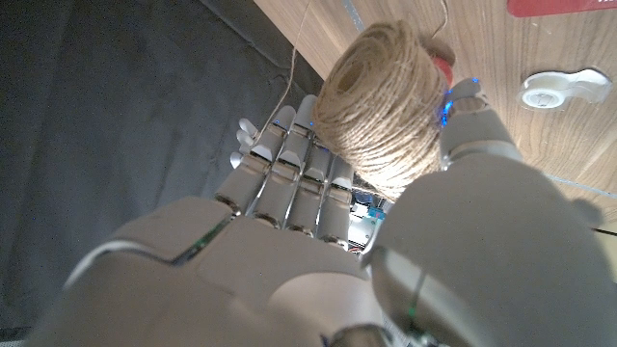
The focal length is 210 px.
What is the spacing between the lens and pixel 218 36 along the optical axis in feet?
1.58

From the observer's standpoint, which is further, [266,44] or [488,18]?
[266,44]

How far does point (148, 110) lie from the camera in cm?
46.0

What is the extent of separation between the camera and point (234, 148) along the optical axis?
0.59 meters

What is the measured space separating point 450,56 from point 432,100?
34.0cm

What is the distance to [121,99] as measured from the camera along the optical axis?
1.415ft

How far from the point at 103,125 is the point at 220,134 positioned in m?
0.22

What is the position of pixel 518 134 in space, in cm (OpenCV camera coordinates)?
(42.0, -8.8, 43.7)

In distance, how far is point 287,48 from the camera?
58.5 centimetres

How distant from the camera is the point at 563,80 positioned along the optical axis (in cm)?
28.0

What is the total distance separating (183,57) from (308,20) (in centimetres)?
28.0

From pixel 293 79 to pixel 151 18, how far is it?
0.34 m

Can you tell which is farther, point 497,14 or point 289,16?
point 289,16

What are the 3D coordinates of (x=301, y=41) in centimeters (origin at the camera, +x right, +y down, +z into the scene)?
(-2.9, -33.6, 55.9)

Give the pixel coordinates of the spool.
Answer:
(380, 105)

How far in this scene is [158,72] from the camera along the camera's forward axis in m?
0.45

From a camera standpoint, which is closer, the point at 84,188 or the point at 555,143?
the point at 555,143

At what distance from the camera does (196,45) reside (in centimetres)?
46.7
